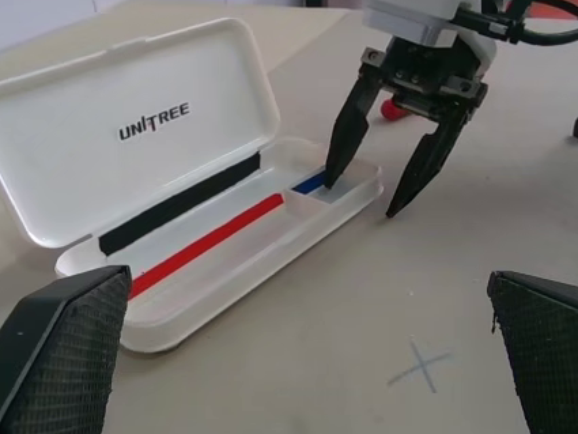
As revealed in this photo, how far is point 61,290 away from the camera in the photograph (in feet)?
0.27

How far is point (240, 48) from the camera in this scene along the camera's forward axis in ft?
1.18

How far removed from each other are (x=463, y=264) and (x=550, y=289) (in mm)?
201

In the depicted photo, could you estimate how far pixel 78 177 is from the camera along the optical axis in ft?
0.98

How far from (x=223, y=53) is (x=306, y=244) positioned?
0.457 feet

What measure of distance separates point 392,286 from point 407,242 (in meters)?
0.04

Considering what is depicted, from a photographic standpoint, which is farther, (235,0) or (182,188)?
(235,0)

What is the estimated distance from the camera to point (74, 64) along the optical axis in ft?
0.93

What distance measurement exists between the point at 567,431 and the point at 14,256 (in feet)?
1.07

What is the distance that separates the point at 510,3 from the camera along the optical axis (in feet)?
1.07

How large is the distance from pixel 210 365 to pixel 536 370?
0.17 meters

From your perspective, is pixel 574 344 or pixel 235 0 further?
pixel 235 0

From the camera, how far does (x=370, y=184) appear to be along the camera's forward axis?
1.108 feet

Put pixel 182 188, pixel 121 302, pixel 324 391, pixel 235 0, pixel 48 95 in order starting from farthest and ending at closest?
pixel 235 0 > pixel 182 188 > pixel 48 95 > pixel 324 391 > pixel 121 302

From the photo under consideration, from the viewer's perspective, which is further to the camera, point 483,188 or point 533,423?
point 483,188

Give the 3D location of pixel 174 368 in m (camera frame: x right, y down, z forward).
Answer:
(-0.052, 0.068, 0.237)

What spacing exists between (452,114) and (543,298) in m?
0.25

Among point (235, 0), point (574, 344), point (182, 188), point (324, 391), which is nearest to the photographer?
point (574, 344)

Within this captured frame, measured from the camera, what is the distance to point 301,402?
21.7 cm

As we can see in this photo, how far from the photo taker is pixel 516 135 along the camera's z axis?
41.6 cm

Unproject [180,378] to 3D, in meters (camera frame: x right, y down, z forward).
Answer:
(-0.048, 0.071, 0.231)

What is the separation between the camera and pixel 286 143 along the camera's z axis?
403 millimetres

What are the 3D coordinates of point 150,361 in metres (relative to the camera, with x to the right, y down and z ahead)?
(-0.064, 0.066, 0.241)
